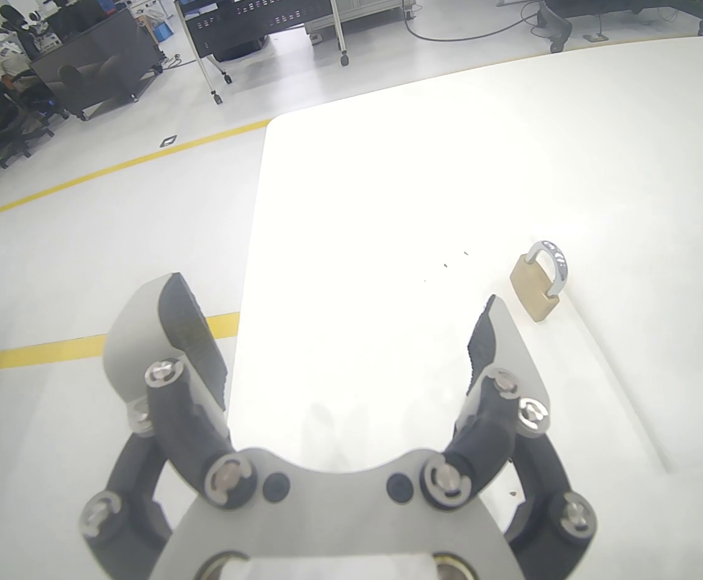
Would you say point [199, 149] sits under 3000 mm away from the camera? Yep
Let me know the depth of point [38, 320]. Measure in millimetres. 1399 mm, roughly.
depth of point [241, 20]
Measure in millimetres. Roughly 1982 mm.
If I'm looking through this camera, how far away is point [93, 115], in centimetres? That's 296.0 cm.
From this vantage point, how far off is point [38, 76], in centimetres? The camera is 247.8 cm from point [38, 76].
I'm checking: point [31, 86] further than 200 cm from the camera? Yep
